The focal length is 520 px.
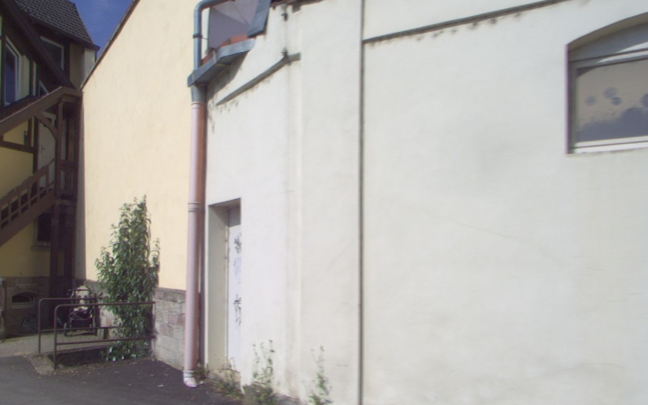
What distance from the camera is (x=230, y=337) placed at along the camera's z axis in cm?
640

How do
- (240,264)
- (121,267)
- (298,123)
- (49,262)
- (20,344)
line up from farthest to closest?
(49,262) → (20,344) → (121,267) → (240,264) → (298,123)

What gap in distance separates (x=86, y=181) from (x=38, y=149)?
2096 mm

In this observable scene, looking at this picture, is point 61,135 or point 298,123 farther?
point 61,135

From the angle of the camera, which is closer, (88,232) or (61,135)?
(88,232)

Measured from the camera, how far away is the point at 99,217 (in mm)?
11814

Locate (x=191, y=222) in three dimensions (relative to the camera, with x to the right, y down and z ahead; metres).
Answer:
(-1.67, 0.23, 6.43)

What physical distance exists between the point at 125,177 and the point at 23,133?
5.89m

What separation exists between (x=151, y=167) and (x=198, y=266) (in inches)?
115

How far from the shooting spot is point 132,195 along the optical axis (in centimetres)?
955

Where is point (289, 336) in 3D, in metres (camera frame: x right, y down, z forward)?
(-0.33, 1.21, 4.85)

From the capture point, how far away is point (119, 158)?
1049 cm

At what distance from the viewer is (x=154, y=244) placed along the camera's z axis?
327 inches

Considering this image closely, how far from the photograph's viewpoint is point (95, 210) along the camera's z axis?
477 inches

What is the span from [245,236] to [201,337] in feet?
5.46

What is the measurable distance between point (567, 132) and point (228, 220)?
3961mm

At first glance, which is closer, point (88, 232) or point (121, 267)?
point (121, 267)

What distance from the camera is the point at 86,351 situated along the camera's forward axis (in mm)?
8544

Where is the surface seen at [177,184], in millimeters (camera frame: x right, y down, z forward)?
(-2177, -261, 7574)

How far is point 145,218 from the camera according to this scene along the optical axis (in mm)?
8552

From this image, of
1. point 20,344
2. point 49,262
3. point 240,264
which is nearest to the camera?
point 240,264

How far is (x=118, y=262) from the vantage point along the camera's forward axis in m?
9.39

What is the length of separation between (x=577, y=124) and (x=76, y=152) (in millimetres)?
14120
